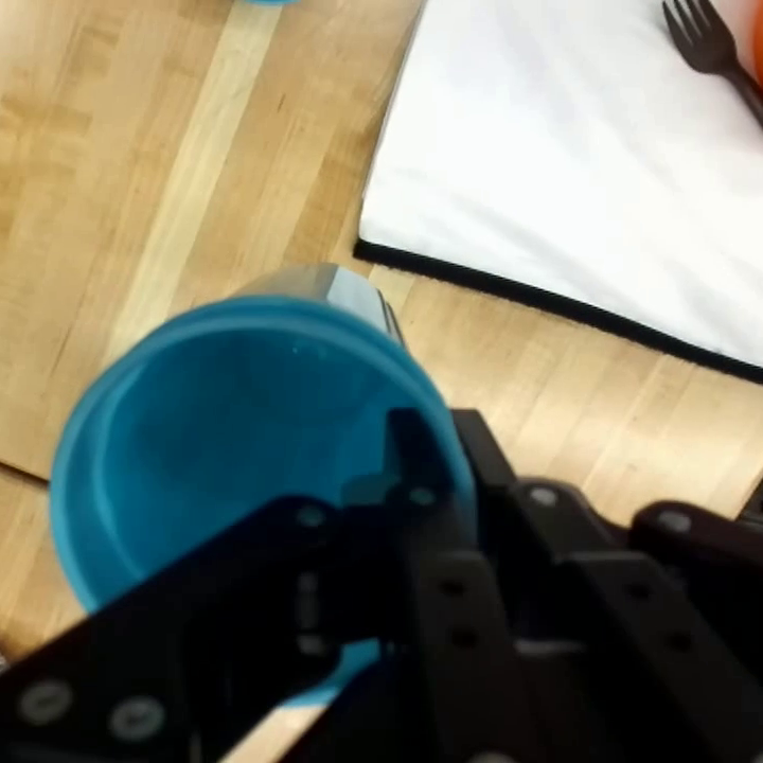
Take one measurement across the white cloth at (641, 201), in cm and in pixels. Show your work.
Real size ≈ 14.0 cm
Edges: (607, 310), (685, 66)
Apparent size = √((685 - 607)² + (310 - 66)²) = 256 px
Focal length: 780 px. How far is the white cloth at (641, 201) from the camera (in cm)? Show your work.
Distance from the camera = focal length × real size / apparent size = 780 × 14.0 / 256 = 42.7 cm
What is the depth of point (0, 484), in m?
0.512
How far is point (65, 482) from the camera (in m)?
0.151
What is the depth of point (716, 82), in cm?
43.0
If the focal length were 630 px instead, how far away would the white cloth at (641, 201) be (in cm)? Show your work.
Distance from the camera = focal length × real size / apparent size = 630 × 14.0 / 256 = 34.5 cm
